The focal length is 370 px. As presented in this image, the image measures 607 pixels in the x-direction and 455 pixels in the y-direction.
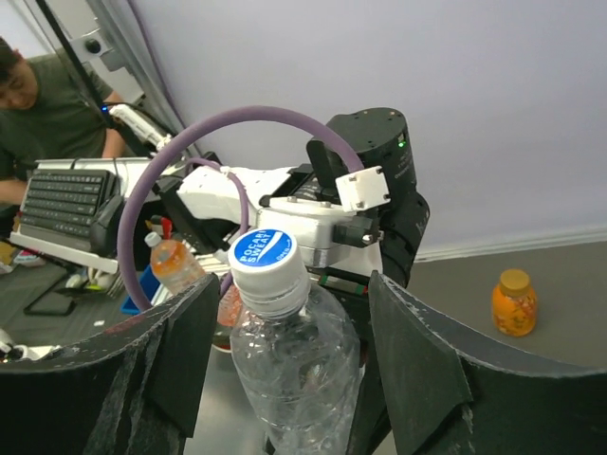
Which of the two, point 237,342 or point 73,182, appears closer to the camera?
point 237,342

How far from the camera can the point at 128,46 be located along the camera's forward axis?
2.047ft

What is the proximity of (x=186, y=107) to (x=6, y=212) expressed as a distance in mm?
2289

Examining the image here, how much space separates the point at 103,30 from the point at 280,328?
0.663 metres

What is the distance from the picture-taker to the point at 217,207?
43.8cm

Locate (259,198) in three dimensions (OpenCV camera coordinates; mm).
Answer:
(-44, -32, 369)

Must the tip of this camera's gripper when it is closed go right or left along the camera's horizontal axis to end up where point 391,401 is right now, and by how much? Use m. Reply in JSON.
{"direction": "right", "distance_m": 0.030}

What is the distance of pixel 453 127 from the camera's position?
653mm

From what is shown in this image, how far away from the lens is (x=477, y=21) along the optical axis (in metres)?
0.535

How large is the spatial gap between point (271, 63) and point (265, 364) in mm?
579

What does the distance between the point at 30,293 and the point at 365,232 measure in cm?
339.4

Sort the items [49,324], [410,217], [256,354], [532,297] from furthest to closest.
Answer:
[49,324] > [532,297] > [410,217] > [256,354]

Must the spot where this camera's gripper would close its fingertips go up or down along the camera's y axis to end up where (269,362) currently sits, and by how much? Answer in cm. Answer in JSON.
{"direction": "down", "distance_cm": 3.8}

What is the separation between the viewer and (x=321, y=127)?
17.9 centimetres

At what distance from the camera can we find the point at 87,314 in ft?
7.701

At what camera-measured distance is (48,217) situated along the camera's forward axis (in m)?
0.717

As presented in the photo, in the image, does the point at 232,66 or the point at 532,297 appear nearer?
the point at 532,297

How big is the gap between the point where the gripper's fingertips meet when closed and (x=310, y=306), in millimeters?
22

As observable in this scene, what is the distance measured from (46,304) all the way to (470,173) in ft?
9.425

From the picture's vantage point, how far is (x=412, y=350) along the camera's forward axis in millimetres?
92

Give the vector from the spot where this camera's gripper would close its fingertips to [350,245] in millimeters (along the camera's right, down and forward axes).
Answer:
(26, -13, 28)

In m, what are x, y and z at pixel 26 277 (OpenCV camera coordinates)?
(-2.261, 0.381, 2.996)

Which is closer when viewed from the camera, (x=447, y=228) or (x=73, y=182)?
(x=73, y=182)

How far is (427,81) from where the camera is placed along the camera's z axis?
23.88 inches

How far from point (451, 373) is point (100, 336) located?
0.076 m

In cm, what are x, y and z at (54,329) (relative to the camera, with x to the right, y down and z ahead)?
(-159.4, 63.3, 235.4)

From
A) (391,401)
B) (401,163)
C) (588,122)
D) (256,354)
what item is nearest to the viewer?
(391,401)
